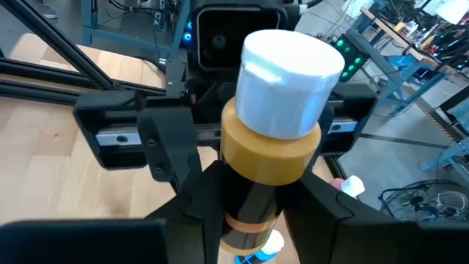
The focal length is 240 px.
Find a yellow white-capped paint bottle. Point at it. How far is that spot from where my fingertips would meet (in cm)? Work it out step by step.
Where the fingertips would meet: pixel (256, 170), depth ~ 10.9 cm
Yellow white-capped paint bottle: pixel (275, 139), depth ~ 7.2 cm
Ahead = object depth - fingertip depth = 7.2 - 10.9 = -3.7 cm
Right of the fingertips ~ 0.2 cm
Down from the fingertips ~ -1.6 cm
Distance = sqrt(ahead**2 + right**2 + down**2) = sqrt((-3.7)**2 + 0.2**2 + (-1.6)**2) = 4.0 cm
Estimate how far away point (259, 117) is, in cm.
6.8
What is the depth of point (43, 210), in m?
0.31
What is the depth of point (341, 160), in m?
2.13
